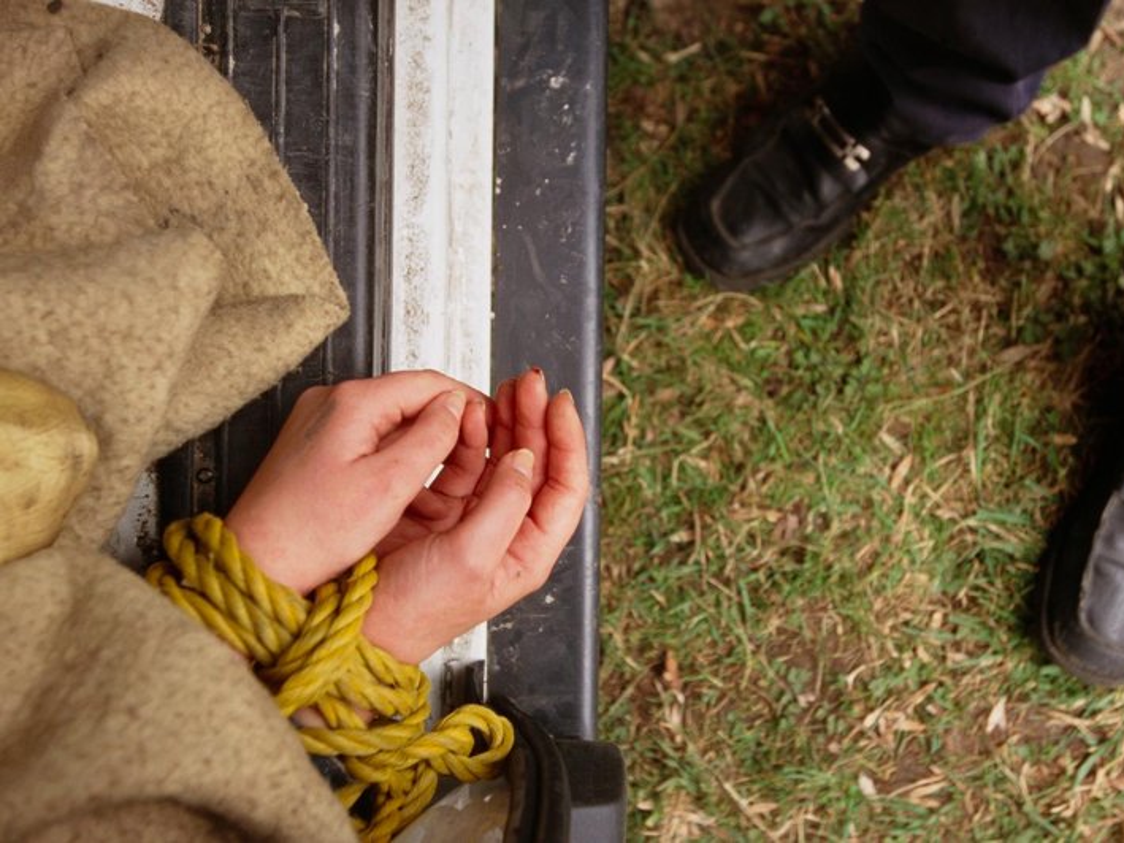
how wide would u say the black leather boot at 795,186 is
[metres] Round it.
0.1 m.
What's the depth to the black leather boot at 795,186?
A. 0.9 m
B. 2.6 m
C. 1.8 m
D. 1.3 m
D. 1.3 m
